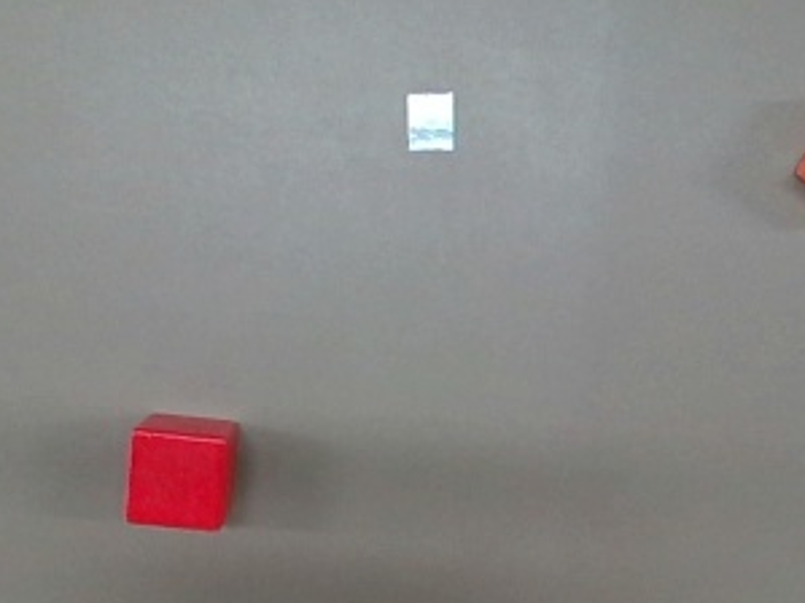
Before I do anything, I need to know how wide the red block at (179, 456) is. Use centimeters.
5.3
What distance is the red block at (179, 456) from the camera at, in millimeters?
526
